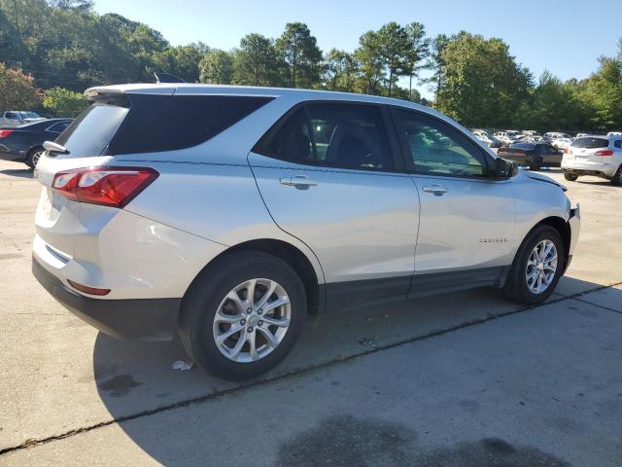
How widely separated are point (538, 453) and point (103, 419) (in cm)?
230

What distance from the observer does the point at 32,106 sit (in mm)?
48531

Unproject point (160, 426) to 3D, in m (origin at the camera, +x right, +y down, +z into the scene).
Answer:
(-0.80, 1.03, 2.77)

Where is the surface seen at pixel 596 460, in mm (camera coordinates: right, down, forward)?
(1434, 1141, 2607)

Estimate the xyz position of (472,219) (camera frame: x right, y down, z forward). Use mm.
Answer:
(1317, -115, 4223)

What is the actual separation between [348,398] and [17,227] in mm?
6099

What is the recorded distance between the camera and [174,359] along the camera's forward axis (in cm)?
354

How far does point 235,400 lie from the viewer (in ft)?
10.1

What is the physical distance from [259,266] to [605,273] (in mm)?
4939

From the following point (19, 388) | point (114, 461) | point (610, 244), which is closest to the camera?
point (114, 461)

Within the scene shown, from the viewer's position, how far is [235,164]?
309 centimetres

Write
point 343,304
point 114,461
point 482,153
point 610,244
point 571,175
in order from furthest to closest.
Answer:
point 571,175
point 610,244
point 482,153
point 343,304
point 114,461

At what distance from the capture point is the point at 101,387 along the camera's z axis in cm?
315

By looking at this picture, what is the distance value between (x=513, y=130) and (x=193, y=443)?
3135 inches

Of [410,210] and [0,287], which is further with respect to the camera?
[0,287]

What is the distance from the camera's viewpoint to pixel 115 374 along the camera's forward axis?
3.32 meters

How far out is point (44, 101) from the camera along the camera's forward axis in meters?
50.2

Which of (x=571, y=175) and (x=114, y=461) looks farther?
(x=571, y=175)

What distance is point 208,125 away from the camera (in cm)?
313

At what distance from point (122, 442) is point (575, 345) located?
3.33 m

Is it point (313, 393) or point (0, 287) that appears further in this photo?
point (0, 287)

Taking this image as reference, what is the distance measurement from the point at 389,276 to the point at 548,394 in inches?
50.1

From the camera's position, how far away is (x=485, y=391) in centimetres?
326
